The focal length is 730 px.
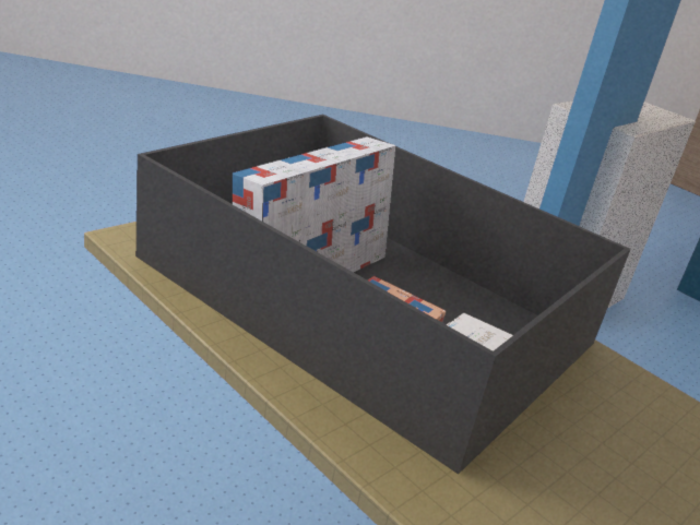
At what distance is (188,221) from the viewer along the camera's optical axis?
1.017 meters

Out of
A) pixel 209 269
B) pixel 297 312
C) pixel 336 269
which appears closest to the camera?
pixel 336 269

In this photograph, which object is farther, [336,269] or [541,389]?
[541,389]

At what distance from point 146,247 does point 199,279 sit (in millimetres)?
119

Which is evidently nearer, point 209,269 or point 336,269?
point 336,269

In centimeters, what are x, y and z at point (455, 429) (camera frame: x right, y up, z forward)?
(11.9, -18.8, 81.2)

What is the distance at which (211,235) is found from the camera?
3.258 ft

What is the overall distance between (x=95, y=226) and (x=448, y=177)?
189.2 centimetres

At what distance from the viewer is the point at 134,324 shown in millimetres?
2248

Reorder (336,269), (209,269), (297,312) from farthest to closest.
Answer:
(209,269)
(297,312)
(336,269)

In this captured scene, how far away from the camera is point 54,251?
2535mm

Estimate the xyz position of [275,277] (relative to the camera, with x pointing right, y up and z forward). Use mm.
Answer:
(-95, -20, 933)

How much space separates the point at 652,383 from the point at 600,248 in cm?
21.2

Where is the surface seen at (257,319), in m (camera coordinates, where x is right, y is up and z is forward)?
(-0.125, -0.076, 0.983)

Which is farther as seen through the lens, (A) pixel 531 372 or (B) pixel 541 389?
(B) pixel 541 389

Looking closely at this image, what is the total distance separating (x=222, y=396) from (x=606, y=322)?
4.873 ft

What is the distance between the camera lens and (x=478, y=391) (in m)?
0.775

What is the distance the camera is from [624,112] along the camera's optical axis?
225.8cm

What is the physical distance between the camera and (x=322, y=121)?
1330mm

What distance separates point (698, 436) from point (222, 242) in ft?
2.260

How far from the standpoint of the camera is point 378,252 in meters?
1.213

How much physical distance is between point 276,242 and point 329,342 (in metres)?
0.140

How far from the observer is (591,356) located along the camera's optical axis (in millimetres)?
1084
